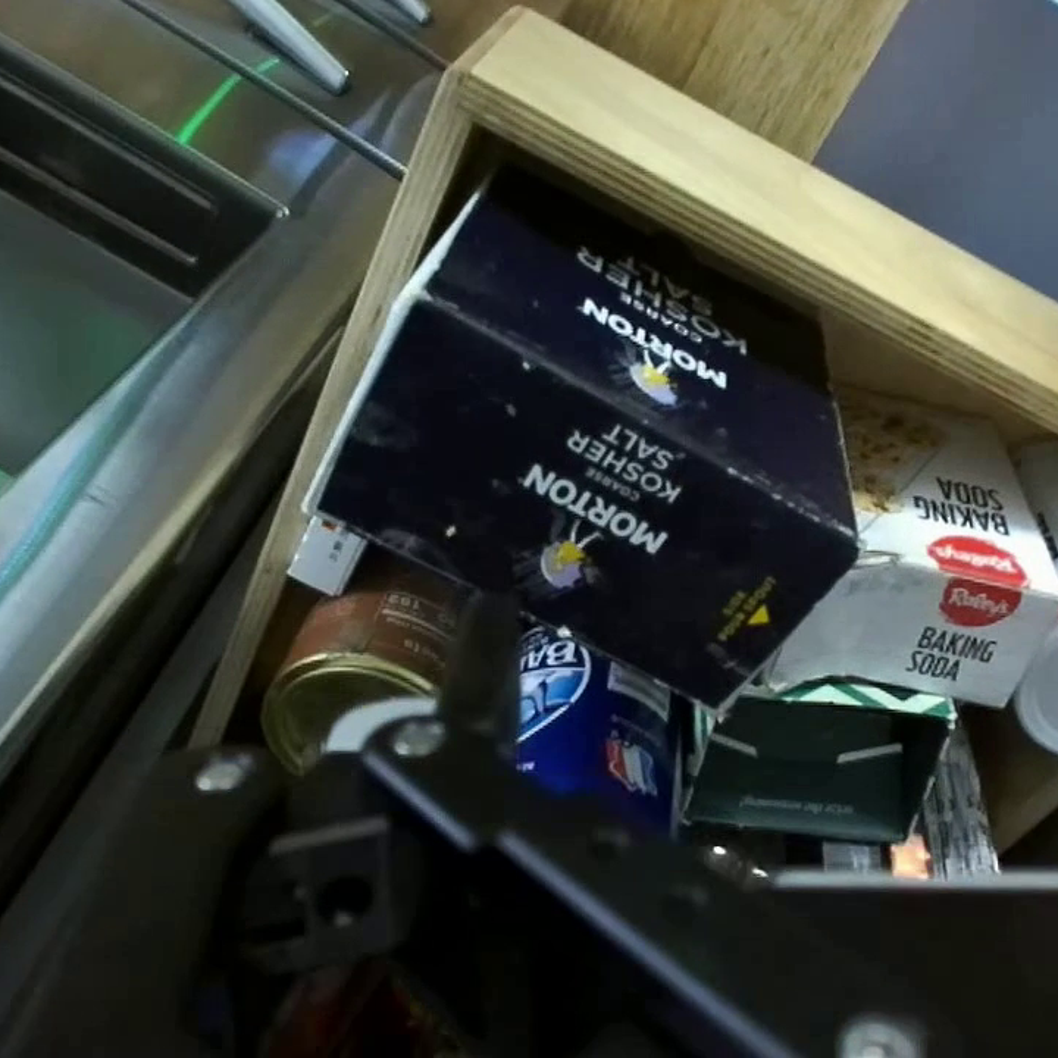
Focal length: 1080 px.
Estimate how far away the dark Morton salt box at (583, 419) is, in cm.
27.2
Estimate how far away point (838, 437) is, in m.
0.325
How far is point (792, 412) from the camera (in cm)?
32.3
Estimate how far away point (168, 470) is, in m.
0.420
